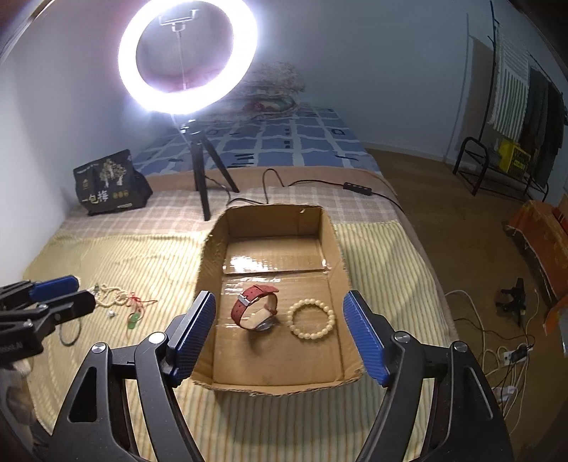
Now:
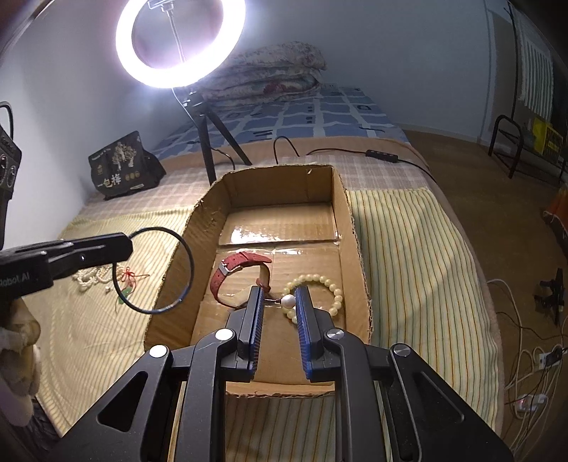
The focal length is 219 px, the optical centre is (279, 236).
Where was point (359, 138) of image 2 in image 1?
[336, 168]
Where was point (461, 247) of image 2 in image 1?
[424, 271]
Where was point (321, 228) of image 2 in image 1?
[312, 259]
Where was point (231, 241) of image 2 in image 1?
[235, 270]
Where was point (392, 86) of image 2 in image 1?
[364, 108]
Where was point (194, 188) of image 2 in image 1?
[186, 212]
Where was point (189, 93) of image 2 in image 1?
[188, 121]
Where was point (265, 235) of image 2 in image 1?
[265, 265]
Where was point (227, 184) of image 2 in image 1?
[228, 218]
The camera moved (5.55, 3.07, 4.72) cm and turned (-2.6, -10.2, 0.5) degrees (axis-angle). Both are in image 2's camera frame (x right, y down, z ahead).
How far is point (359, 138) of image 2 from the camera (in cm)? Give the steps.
In image 1: (336, 168)
Lens distortion: too large to triangulate
Depth ≈ 48.2 cm
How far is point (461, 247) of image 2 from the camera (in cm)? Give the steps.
In image 1: (424, 271)
Lens distortion: too large to triangulate
Depth ≈ 21.0 cm
